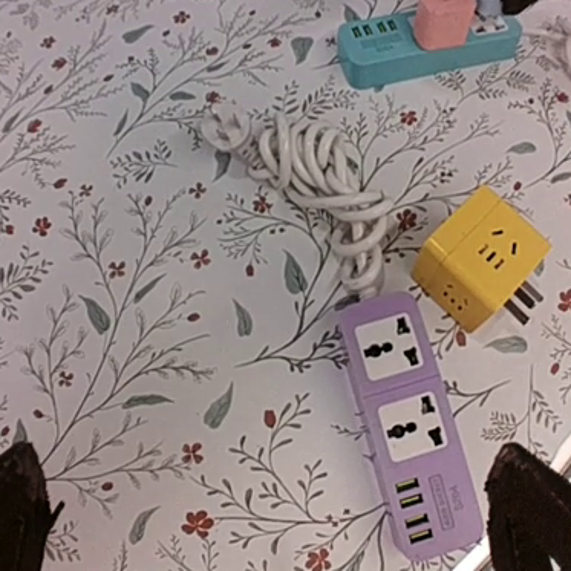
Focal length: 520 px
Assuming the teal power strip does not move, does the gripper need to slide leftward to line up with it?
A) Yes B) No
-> B
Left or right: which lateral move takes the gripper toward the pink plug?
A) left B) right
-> B
